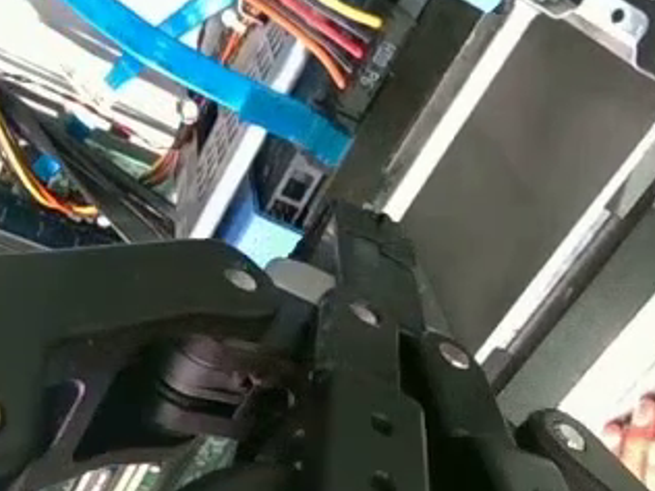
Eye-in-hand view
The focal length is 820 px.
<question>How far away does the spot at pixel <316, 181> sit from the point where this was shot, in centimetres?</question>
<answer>Approximately 20.2 centimetres.</answer>
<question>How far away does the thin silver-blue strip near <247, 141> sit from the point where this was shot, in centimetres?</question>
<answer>Approximately 20.3 centimetres.</answer>
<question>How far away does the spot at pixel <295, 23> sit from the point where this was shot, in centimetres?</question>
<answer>Approximately 18.0 centimetres.</answer>
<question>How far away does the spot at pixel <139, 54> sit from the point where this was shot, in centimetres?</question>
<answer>Approximately 18.5 centimetres.</answer>
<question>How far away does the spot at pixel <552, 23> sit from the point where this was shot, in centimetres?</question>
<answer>Approximately 29.4 centimetres.</answer>
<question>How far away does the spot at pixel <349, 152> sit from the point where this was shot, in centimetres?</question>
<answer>Approximately 20.0 centimetres.</answer>
